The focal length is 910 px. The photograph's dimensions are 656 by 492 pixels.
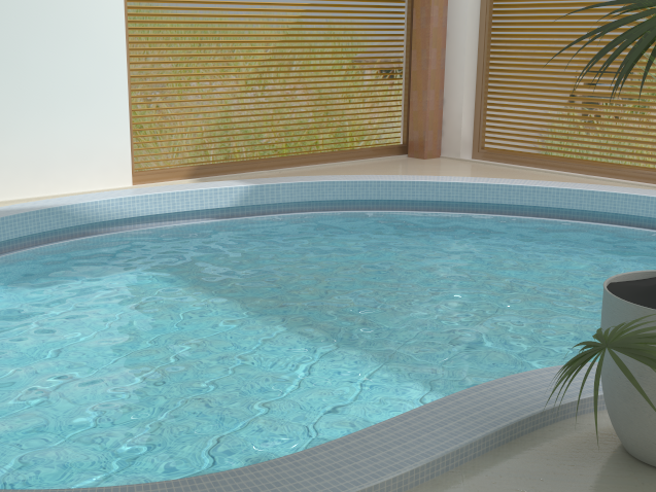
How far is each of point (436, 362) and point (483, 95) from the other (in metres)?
6.92

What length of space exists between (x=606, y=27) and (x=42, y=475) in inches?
113

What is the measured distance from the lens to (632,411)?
11.0 ft

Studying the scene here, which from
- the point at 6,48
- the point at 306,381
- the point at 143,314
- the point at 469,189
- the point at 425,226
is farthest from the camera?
the point at 469,189

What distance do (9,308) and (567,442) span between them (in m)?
4.02

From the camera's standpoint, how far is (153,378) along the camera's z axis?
492 cm

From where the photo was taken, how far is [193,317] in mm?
5990

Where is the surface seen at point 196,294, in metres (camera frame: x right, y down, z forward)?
(-0.95, 0.35, 6.51)

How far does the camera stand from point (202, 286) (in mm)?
6726

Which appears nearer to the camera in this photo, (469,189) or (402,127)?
(469,189)

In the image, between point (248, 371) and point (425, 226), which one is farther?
point (425, 226)

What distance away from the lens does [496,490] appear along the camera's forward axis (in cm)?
323

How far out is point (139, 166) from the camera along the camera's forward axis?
669 inches

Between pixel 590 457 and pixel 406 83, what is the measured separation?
8970mm

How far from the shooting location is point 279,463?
3.23 meters

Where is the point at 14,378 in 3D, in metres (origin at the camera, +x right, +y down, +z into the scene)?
(-1.70, 0.72, 4.88)

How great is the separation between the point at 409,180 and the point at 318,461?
6.52 m

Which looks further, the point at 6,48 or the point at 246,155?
the point at 246,155

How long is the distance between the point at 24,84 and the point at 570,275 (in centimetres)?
516

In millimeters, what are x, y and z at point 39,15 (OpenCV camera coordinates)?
(-2654, -2115, 8420)

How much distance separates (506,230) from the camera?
28.9 ft

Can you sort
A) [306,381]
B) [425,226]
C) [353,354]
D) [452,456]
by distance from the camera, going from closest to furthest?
[452,456] → [306,381] → [353,354] → [425,226]

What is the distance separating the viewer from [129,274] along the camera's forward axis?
23.1 feet
